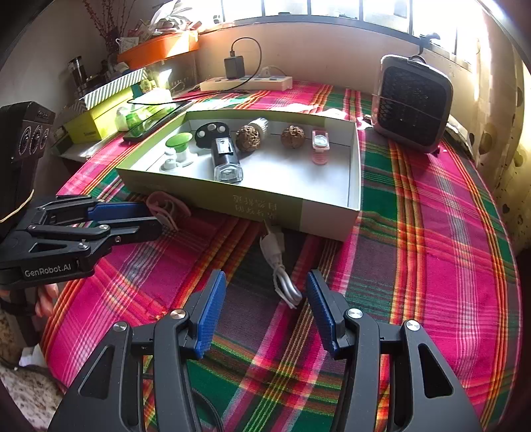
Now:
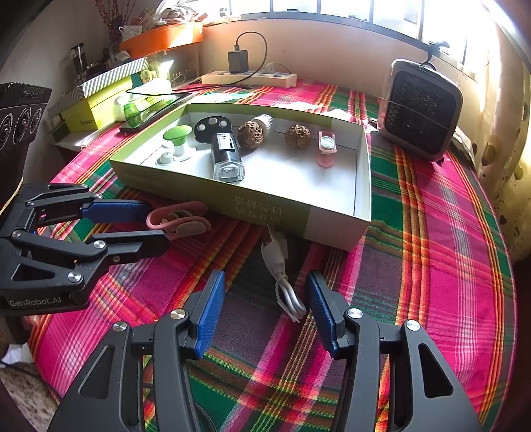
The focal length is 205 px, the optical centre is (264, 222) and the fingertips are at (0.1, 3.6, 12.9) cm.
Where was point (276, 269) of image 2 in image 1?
[273, 259]
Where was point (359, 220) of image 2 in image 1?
[351, 210]
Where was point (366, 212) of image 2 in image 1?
[356, 203]
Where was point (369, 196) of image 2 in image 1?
[358, 188]
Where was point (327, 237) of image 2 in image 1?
[321, 229]
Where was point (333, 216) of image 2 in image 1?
[326, 208]
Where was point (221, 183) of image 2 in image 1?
[221, 184]
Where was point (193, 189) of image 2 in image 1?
[195, 191]
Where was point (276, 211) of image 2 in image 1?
[272, 207]
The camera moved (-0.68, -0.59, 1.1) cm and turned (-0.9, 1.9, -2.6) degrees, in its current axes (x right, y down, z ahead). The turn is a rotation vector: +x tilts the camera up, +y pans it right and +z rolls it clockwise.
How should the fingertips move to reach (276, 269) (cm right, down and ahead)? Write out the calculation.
Match in image 1: (273, 259)
Lens distortion: small
With the camera's turn undone = (273, 259) rotated by (0.9, -1.9, 2.6) degrees = (265, 256)
Parallax in y = 256 - 269 = -13 px
Pixels from centre = 256 - 222 = 34 px
Depth = (focal length * move down - pixels from centre * move ahead) / parallax = (205 * (-0.59) - 34 * 1.1) / (-13) = (-120.95 - 37.4) / (-13) = -158.35 / (-13) = 12.2 cm
Right of the camera = (x - centre x) * depth / focal length = (276 - 264) * 12.2 / 205 = 0.7 cm
Down from the camera = (y - centre y) * depth / focal length = (269 - 222) * 12.2 / 205 = 2.8 cm
Offset = (right, down, depth) - fingertips = (0.7, 2.8, 12.2) - (0.1, 3.6, 12.9) = (0.6, -0.8, -0.7) cm
Would the fingertips close on that exact spot? maybe
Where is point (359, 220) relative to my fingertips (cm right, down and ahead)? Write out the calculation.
Match in image 1: (351, 210)
Lens distortion: too large to triangulate
Estimated depth: about 11.1 cm
Right of the camera: about 5.6 cm
Down from the camera: about -0.2 cm
Offset = (right, down, depth) - fingertips = (5.6, -0.2, 11.1) - (0.1, 3.6, 12.9) = (5.5, -3.8, -1.8) cm
Would the fingertips close on that exact spot? no
